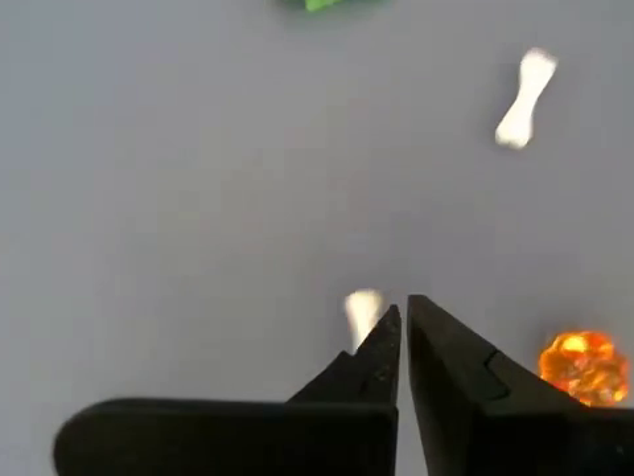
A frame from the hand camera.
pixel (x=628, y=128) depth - 11.3 cm
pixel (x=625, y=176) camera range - 11.3 cm
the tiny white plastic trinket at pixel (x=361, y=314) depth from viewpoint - 12.0 cm
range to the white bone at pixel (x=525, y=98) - 11.2 cm
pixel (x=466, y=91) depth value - 11.6 cm
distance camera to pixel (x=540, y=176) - 11.5 cm
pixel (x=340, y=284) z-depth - 12.0 cm
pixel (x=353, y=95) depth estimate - 11.9 cm
